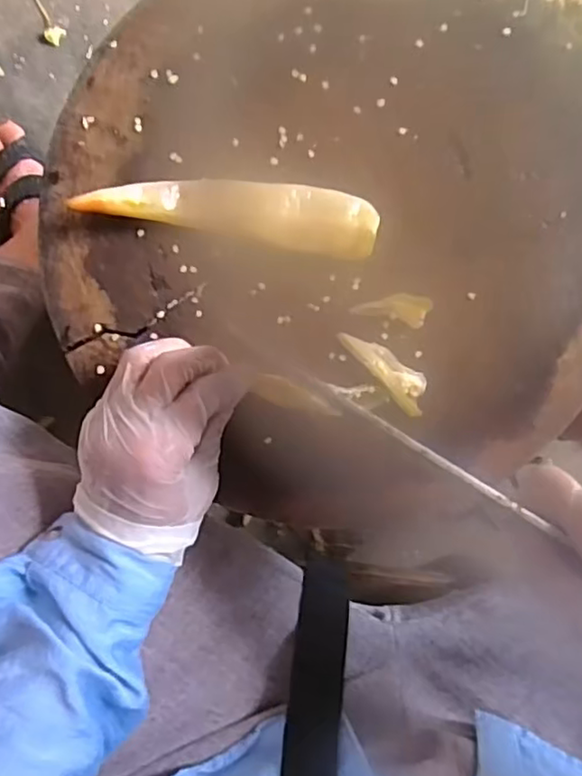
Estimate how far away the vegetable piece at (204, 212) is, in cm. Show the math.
Edge pixels: (75, 196), (373, 251)
Physical span ~ 17.6 cm
Span in pixels = sqrt((373 - 75)**2 + (251 - 196)**2) = 303 px
Focal length ~ 630 px
Distance from the camera = focal length * physical span / span in pixels = 630 * 17.6 / 303 = 36.6 cm
